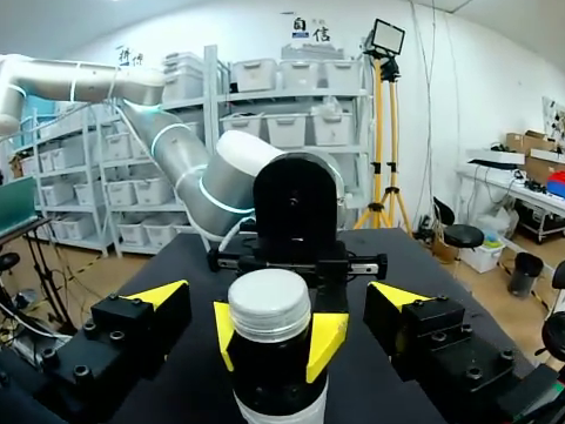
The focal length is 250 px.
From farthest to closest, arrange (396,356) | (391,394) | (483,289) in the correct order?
1. (483,289)
2. (391,394)
3. (396,356)

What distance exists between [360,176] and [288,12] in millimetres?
1721

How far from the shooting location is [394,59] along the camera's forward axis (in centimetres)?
143.6

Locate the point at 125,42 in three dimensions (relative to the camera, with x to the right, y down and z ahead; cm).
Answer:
(-180.6, -190.9, 190.2)

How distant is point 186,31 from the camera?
6.135 feet

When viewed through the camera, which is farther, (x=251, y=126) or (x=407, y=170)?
(x=407, y=170)

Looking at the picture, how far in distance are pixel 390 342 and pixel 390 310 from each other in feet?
0.044

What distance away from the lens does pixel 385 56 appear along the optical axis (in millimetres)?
1344

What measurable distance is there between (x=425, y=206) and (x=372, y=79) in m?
1.485

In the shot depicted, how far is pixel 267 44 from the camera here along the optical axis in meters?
1.902

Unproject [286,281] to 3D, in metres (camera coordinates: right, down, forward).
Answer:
(0.002, 0.035, 0.123)

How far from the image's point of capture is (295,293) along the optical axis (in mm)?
113

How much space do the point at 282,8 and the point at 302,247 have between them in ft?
8.194

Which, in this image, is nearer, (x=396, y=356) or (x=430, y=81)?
(x=396, y=356)

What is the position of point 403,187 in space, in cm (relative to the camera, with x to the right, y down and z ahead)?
(119.7, -23.4, 223.7)

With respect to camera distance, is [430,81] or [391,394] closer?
[391,394]

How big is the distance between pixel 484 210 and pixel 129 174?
3871mm

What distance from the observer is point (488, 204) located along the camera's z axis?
2.043 metres

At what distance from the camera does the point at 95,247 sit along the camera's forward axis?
195.8 cm

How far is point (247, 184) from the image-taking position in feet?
1.117

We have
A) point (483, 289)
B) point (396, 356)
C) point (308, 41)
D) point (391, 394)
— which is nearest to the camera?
point (396, 356)

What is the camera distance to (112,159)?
183.9 cm

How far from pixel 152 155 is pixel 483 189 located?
2834mm
